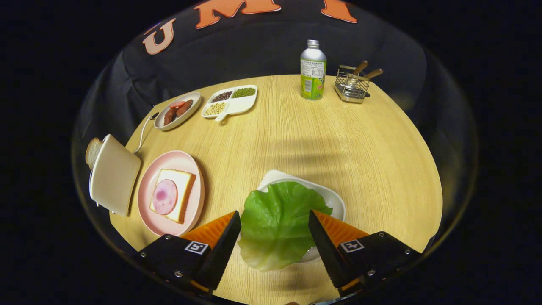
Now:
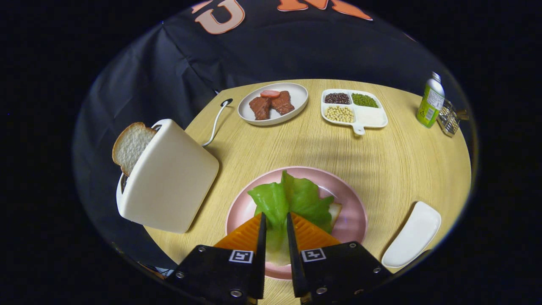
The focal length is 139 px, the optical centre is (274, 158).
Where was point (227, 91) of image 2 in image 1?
[159, 104]
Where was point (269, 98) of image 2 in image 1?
[175, 108]
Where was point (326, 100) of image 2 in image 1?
[212, 100]
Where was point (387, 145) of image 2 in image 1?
[249, 124]
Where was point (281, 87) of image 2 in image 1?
[189, 96]
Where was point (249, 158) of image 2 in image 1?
[156, 154]
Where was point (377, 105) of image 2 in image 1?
[252, 93]
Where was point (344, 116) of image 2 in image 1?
[217, 110]
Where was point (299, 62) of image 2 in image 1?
[211, 70]
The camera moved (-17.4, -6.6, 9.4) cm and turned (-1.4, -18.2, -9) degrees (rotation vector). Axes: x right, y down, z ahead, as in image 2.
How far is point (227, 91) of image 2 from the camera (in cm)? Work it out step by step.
In image 1: (159, 104)
Lens distortion: too large to triangulate
Depth by eye ≈ 61.5 cm
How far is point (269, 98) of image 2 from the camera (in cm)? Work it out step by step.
In image 1: (175, 108)
Lens distortion: too large to triangulate
Depth by eye ≈ 36.2 cm
